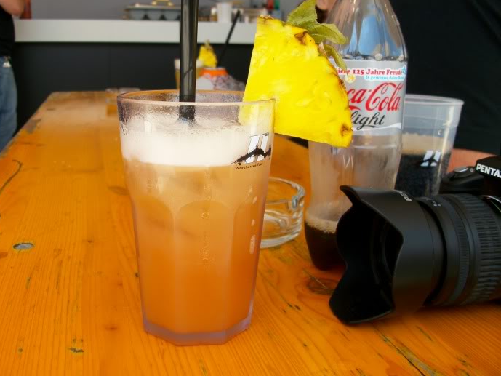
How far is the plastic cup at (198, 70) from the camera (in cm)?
166.8
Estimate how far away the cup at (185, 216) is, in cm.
32.6
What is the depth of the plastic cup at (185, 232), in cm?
32.6
